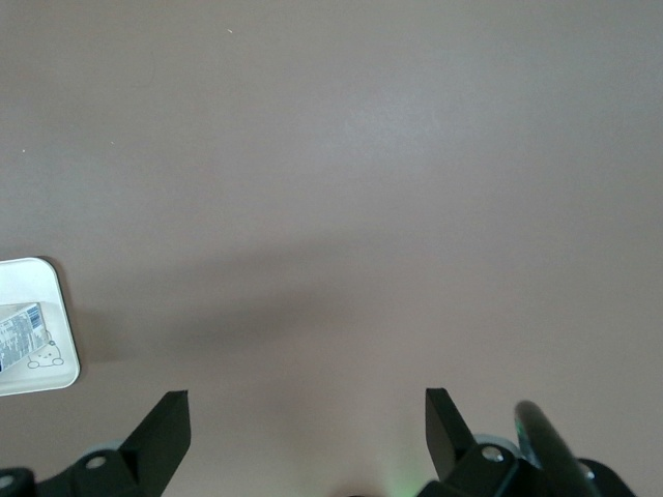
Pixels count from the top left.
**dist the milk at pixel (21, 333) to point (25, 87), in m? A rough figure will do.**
0.36 meters

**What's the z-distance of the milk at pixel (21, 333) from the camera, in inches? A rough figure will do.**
23 inches

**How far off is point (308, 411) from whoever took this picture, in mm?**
667 millimeters

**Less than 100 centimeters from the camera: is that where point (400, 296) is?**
yes

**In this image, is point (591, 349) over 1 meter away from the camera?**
no

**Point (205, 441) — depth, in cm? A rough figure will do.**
68 centimeters

